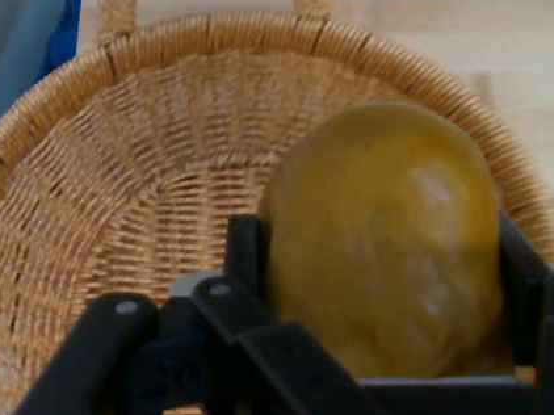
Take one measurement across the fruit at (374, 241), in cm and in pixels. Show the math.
Real size ≈ 4.7 cm
Edge pixels: (266, 249), (499, 234)
Size in pixels = √((499 − 266)² + (249 − 234)²) = 233 px
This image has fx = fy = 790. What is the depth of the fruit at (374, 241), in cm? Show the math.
Distance from the camera = focal length × real size / size in pixels = 790 × 4.7 / 233 = 15.9 cm
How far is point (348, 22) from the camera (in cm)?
44.8
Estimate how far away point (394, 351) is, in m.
0.148
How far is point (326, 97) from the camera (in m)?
0.394
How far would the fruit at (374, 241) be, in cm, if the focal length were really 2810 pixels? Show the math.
Distance from the camera = focal length × real size / size in pixels = 2810 × 4.7 / 233 = 56.7 cm
